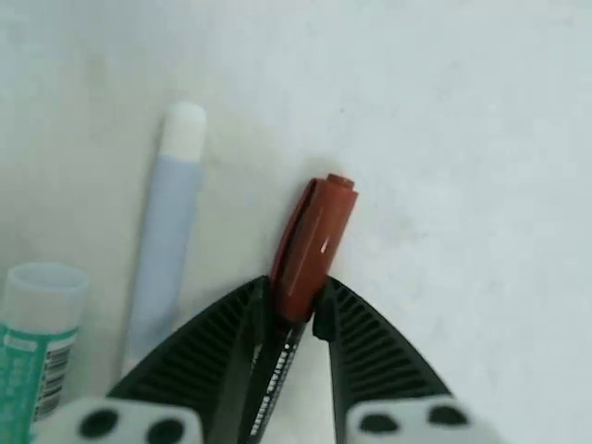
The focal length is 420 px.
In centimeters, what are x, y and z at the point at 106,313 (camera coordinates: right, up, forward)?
(-7.2, -3.3, 15.2)

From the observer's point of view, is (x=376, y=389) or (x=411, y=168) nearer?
(x=376, y=389)

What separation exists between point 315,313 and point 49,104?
0.359ft

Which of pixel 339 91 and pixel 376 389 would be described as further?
pixel 339 91

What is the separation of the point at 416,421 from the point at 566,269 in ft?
0.365

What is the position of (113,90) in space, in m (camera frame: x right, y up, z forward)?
(-0.062, 0.043, 0.135)

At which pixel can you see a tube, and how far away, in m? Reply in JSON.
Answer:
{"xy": [37, 343], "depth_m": 0.129}

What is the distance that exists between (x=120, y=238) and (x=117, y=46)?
6.3 cm

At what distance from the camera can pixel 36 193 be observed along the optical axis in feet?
0.468

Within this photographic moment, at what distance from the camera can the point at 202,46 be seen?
0.132 metres

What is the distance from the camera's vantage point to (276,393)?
0.462 feet

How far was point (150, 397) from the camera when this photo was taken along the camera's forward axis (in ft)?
0.276

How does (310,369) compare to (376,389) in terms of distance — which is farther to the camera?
(310,369)

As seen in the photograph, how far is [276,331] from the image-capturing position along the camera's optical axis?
13.4cm

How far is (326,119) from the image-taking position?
14.0 cm

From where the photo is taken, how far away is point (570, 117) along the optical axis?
0.468ft

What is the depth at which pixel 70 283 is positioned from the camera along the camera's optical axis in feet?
0.455

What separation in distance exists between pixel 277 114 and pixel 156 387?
0.090 metres
